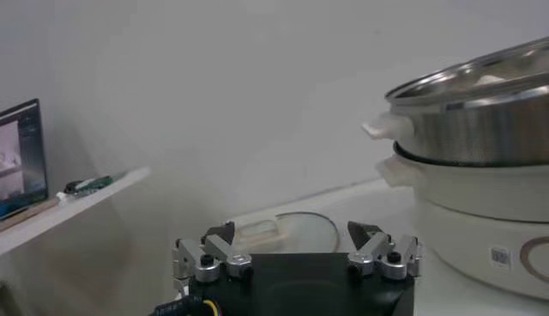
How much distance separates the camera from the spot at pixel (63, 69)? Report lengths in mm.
about 722 mm
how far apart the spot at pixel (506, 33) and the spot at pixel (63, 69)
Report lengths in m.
about 1.037 m
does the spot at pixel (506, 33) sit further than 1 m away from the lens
no
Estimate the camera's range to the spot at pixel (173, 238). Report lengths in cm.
about 81.7 cm
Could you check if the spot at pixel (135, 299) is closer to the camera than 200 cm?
yes
